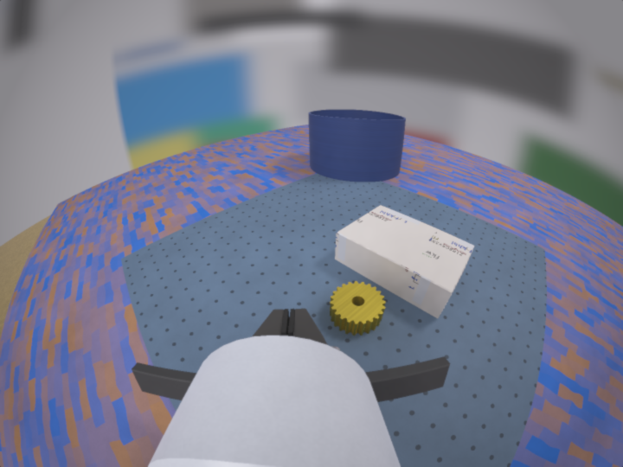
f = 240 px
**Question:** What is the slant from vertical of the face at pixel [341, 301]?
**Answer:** 90°.

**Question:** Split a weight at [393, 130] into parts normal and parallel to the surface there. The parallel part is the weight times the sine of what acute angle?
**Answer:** 90°.

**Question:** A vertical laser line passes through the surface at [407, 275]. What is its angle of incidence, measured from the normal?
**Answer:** 89°.

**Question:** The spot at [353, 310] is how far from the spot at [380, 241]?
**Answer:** 67 millimetres.

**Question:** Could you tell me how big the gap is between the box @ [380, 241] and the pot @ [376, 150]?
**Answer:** 143 millimetres.

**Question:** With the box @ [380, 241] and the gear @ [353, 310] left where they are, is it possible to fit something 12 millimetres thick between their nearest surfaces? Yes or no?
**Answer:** Yes.

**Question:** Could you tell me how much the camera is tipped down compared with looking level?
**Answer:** 34°.

